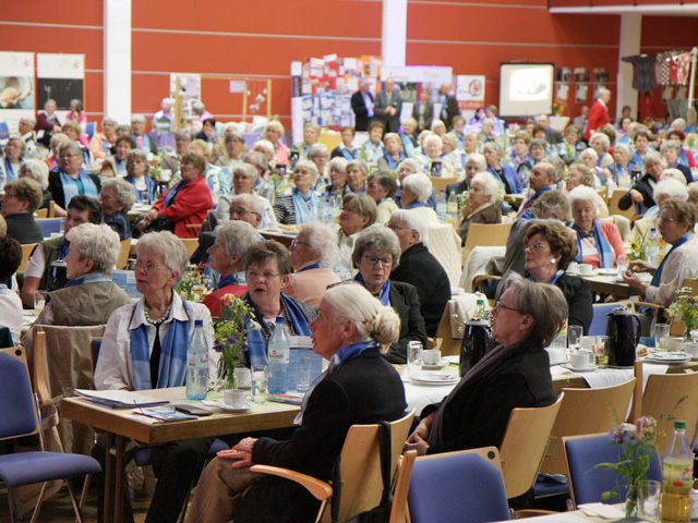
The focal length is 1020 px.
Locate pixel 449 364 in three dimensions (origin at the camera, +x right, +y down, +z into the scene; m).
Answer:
(0.44, 0.45, 4.41)

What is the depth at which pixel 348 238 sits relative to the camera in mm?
6797

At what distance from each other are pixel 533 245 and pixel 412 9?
16.9 metres

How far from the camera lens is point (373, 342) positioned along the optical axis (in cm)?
315

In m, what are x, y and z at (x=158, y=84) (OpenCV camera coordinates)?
(-3.49, -3.25, 18.67)

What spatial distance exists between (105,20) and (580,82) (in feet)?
36.0

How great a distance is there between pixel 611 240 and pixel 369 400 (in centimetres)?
482

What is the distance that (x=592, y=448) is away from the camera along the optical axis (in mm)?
2885

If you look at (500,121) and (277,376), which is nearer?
(277,376)

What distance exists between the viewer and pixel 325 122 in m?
18.8

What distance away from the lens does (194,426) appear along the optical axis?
3.32 m

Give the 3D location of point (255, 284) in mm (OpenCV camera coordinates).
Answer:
(-386, 97, 4211)

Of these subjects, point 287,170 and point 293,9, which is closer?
point 287,170

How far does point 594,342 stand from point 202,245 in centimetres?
316

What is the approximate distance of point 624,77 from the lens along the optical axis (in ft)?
78.3

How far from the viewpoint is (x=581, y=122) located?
2252 centimetres

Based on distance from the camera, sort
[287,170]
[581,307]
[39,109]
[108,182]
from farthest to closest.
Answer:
1. [39,109]
2. [287,170]
3. [108,182]
4. [581,307]

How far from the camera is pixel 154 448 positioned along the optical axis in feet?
12.1

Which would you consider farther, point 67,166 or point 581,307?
point 67,166

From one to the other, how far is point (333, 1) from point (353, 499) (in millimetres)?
18200

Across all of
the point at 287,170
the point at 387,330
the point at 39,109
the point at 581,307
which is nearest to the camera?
the point at 387,330

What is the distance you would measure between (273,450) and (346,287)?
1.84 feet

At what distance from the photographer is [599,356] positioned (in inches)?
175
